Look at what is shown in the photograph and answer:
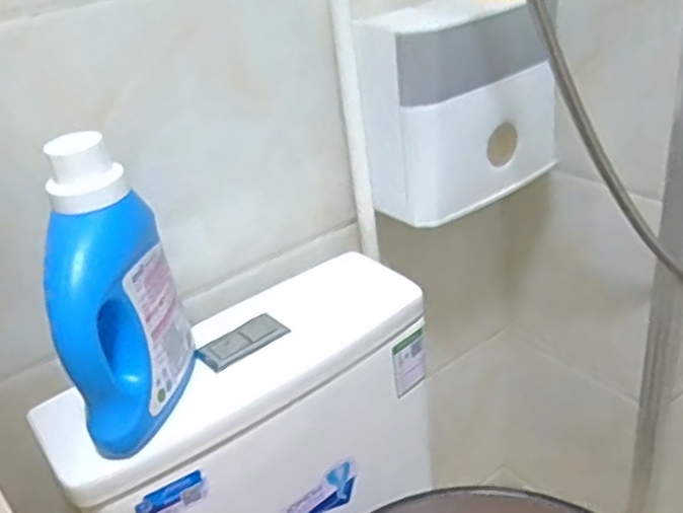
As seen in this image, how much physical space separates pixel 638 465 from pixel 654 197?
412 mm

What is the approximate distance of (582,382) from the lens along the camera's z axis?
1.034 meters

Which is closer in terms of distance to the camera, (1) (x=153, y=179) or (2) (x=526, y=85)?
(1) (x=153, y=179)

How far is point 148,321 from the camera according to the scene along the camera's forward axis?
54.6 centimetres

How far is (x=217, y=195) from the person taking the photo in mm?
725

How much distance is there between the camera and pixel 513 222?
40.29 inches

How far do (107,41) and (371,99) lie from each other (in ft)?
0.861

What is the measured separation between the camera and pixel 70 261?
495 mm

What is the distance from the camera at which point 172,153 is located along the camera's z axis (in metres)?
0.683

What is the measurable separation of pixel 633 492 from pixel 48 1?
978 millimetres

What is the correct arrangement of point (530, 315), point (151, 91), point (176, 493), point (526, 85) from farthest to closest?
point (530, 315)
point (526, 85)
point (151, 91)
point (176, 493)

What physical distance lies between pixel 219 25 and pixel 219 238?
21.4 centimetres

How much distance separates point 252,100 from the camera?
70.8 cm

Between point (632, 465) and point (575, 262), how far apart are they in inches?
12.46

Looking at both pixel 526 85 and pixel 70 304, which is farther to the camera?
pixel 526 85

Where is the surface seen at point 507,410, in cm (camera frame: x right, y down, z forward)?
(27.6, 25.6, 117.7)

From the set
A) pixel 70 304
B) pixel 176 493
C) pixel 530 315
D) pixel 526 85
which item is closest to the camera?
pixel 70 304

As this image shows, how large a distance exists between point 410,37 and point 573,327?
52.9 cm

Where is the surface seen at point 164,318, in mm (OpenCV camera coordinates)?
(-143, 50, 572)

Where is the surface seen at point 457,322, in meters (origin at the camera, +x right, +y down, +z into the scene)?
(0.192, 0.110, 1.166)

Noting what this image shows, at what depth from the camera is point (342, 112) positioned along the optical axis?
0.759m

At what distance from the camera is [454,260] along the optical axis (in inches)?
44.16

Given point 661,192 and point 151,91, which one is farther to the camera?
point 661,192
